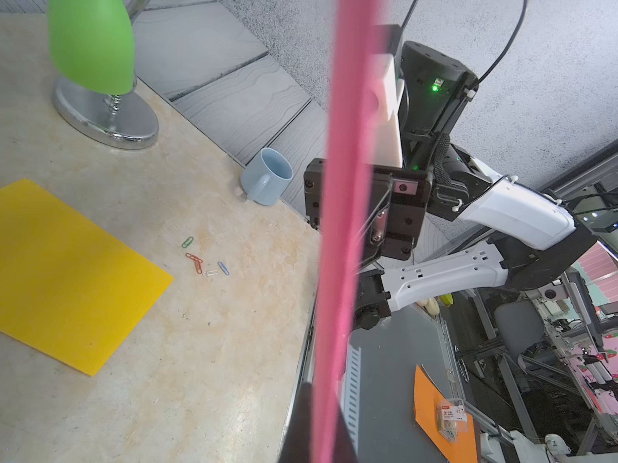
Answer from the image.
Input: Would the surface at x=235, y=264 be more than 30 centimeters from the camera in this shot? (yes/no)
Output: yes
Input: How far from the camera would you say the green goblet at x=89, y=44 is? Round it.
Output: 29 centimeters
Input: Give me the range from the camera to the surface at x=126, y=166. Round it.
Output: 43 centimeters
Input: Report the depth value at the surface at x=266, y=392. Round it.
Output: 38 centimeters
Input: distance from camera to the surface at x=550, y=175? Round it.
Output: 63 centimeters
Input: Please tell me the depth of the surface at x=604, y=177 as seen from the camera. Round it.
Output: 57 centimeters
